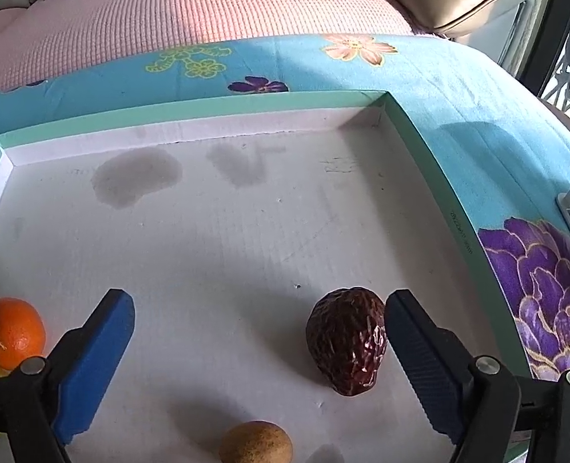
1. How far is the surface at x=363, y=408 from where the picture was taken?
A) 14cm
B) 9cm
A
2. Which is at less depth: the blue flowered cloth at pixel x=459, y=75 or the tray at pixel x=190, y=109?
A) the tray
B) the blue flowered cloth
A
3. Estimate the distance from the camera to the surface at x=382, y=232.
A) 19cm
B) 10cm
A
4. I'd like the distance from the camera to the surface at x=501, y=309.
A) 20cm
B) 7cm
C) 14cm
D) 10cm
C
5. is the surface at x=233, y=216 closer than 10cm to the camera
A) No
B) Yes
A
